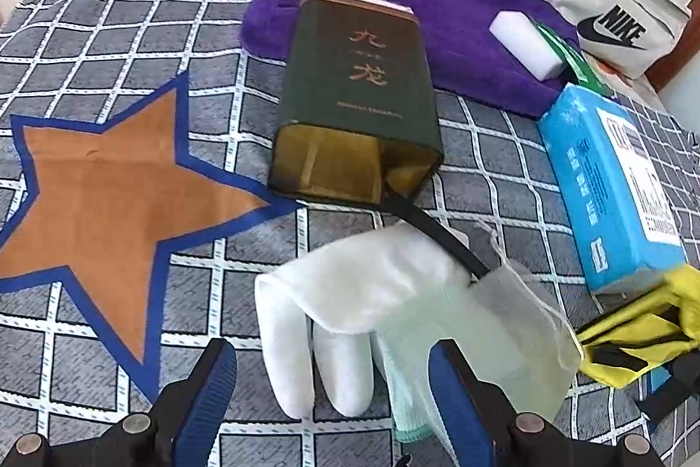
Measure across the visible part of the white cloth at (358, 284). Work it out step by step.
Real size ≈ 10.0 cm
Edge pixels: (273, 390), (407, 225)
Size in pixels = √((407 − 273)² + (390 − 225)²) = 213 px
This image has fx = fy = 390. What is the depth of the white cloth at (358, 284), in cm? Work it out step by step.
Depth = focal length × real size / size in pixels = 390 × 10.0 / 213 = 18.3 cm
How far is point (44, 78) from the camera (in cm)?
20.7
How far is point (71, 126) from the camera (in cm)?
19.6
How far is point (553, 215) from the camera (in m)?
0.259
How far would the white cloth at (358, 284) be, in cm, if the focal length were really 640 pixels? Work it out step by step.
Depth = focal length × real size / size in pixels = 640 × 10.0 / 213 = 30.0 cm
